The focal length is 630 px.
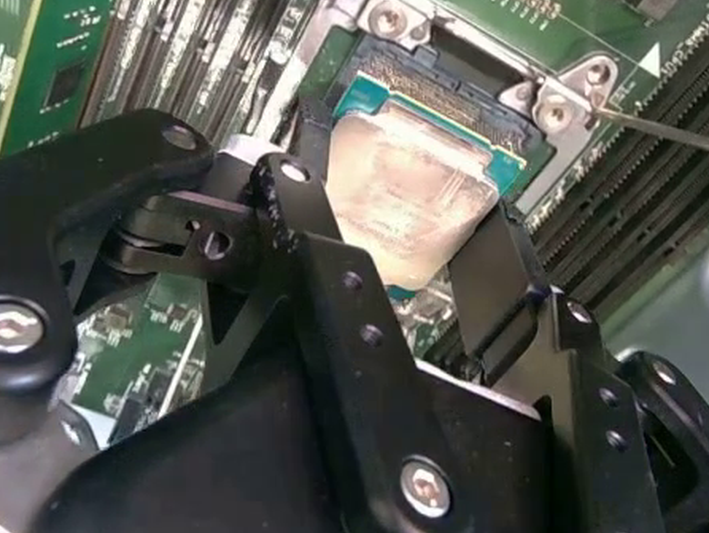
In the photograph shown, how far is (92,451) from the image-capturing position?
65mm

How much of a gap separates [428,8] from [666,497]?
105mm

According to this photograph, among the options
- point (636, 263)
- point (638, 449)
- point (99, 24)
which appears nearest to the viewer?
point (638, 449)

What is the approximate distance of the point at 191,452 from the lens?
62mm

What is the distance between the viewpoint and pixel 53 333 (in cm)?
6.2

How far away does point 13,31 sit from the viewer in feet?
0.478

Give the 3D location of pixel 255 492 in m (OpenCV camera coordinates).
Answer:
(-0.010, 0.022, 0.062)

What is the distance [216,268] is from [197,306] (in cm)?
9.8

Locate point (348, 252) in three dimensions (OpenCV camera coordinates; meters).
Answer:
(-0.001, -0.002, 0.092)

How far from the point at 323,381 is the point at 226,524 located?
19 mm

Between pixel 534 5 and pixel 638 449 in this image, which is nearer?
pixel 638 449

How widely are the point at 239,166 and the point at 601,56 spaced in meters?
0.090

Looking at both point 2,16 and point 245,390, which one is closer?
point 245,390

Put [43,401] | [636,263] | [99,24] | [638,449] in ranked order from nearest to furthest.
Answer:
1. [43,401]
2. [638,449]
3. [99,24]
4. [636,263]

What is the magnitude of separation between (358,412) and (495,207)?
92 millimetres

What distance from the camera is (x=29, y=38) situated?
0.112 m

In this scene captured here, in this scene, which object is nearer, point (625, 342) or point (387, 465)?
point (387, 465)

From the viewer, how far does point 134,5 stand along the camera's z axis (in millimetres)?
138

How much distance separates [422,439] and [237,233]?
2.00 inches

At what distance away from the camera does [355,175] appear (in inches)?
5.53

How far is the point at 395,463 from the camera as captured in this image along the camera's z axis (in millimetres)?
64

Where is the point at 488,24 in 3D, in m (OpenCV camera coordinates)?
(0.031, -0.056, 0.141)

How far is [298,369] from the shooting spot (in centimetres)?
7.8
